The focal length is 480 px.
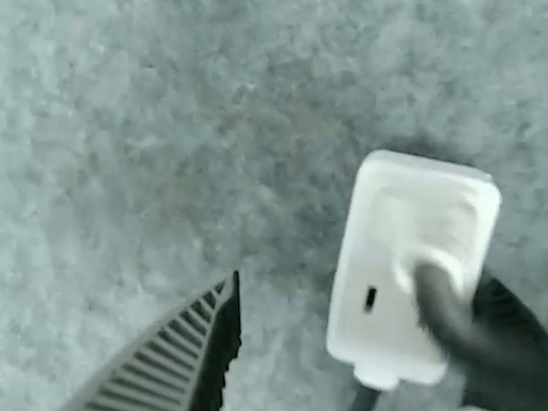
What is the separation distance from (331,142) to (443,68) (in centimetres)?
3.2

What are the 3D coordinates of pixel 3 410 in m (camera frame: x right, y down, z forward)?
(-0.103, 0.079, 0.188)

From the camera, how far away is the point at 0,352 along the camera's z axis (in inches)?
7.08

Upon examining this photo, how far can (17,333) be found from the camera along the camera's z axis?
17.5 centimetres

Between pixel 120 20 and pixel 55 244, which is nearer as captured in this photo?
pixel 120 20

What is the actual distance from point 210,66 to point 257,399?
0.102 m

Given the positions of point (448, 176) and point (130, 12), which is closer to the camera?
point (448, 176)

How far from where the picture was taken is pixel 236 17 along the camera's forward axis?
0.122 m

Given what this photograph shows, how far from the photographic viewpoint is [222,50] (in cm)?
12.6

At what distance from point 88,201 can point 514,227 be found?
0.398ft

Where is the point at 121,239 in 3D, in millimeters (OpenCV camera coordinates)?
(-47, 11, 151)

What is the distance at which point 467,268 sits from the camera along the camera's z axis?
10.0 cm

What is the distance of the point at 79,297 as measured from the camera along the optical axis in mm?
162

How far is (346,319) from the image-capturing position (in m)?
0.110

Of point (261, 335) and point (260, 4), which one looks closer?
point (260, 4)

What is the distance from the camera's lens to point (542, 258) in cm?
11.7

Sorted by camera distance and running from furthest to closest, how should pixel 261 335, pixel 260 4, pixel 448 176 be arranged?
pixel 261 335
pixel 260 4
pixel 448 176

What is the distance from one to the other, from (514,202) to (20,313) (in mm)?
161

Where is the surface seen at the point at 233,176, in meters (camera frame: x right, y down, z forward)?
(-0.011, -0.008, 0.135)

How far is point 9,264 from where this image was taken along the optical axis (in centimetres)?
16.7

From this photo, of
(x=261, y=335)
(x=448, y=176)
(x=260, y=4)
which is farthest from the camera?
(x=261, y=335)

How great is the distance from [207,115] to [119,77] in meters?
0.028
